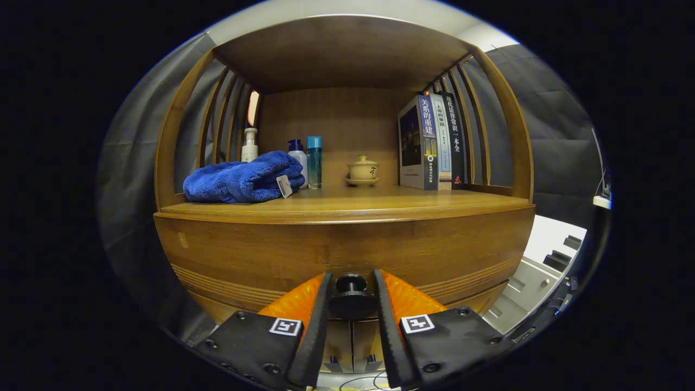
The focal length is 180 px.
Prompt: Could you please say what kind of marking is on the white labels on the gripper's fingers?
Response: Black-and-white square tag patterns

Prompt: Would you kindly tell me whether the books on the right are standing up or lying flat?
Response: Standing upright

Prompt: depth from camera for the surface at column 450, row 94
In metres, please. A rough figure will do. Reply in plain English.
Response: I'd say 0.31 metres.

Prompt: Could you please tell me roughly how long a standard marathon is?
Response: About 42.2 kilometres

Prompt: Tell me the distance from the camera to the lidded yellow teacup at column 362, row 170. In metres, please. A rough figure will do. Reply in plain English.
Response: Close to 0.44 metres.

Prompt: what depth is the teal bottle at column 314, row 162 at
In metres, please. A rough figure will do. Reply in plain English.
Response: The depth is 0.44 metres.

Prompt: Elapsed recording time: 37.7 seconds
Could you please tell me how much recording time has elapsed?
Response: 37.7 seconds

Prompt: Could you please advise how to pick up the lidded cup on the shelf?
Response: Gently, keeping it level

